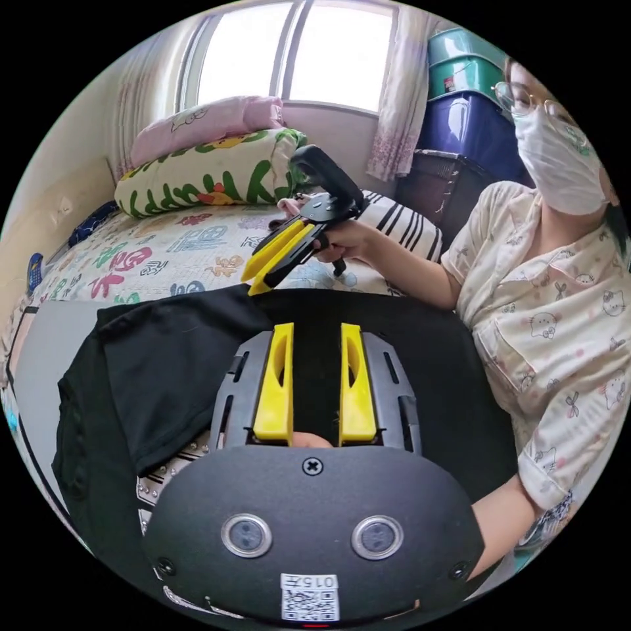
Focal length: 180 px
Input: Any idea how far the point at x=310, y=279 is from the point at x=350, y=169? Use cm.
Output: 144 cm
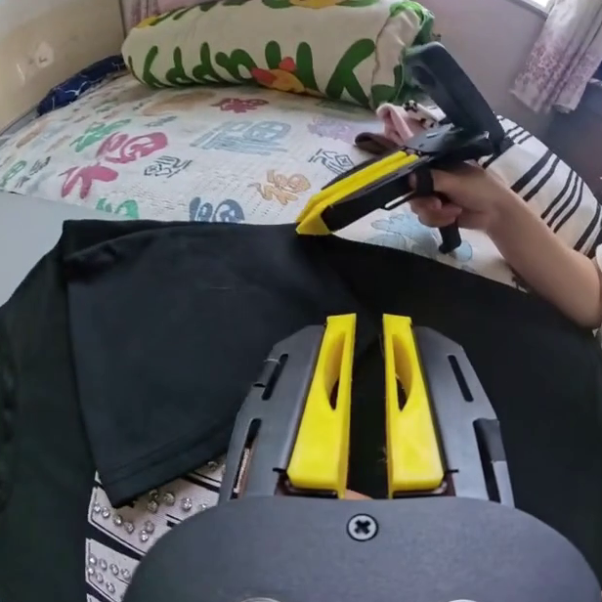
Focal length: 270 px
Input: Any idea how far the point at x=381, y=249 is from the point at x=476, y=356? Use cm.
Output: 21 cm
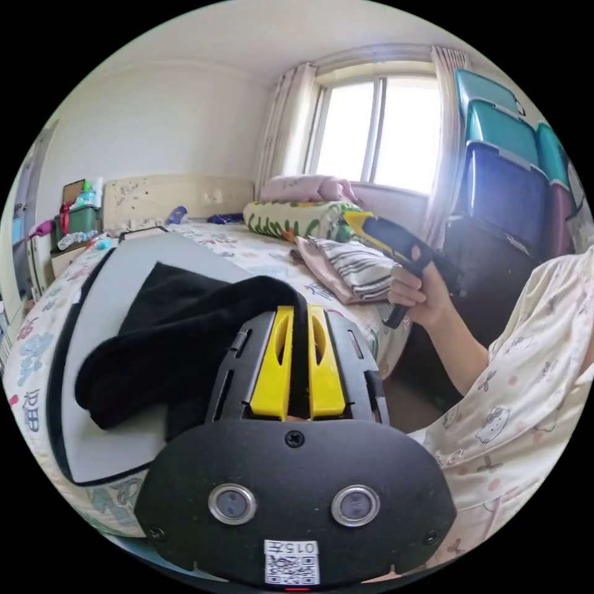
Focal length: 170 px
Input: Any idea how far the point at x=294, y=271 is from the point at x=235, y=174? Use cm.
Output: 325 cm
